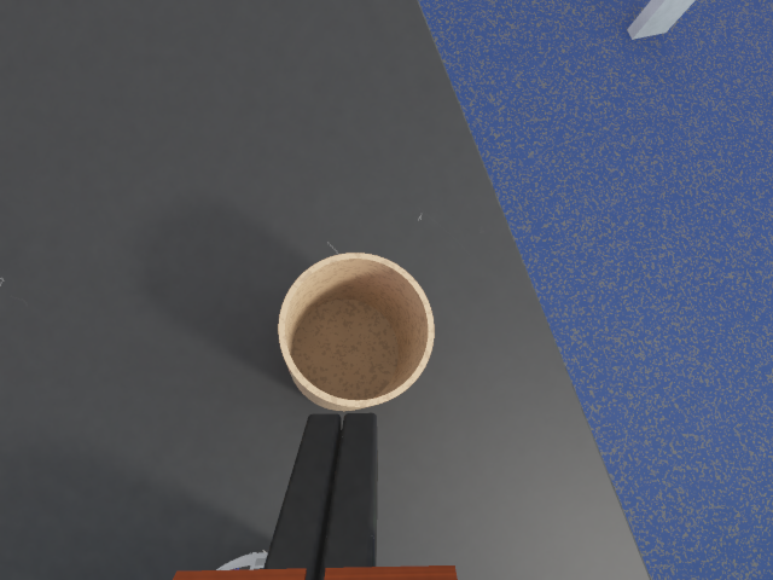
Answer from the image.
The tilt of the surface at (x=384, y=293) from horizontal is 90 degrees.
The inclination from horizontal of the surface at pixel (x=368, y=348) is 0 degrees.
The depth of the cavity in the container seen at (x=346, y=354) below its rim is 68 mm.
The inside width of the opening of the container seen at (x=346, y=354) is 54 mm.
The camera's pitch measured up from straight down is 17 degrees.
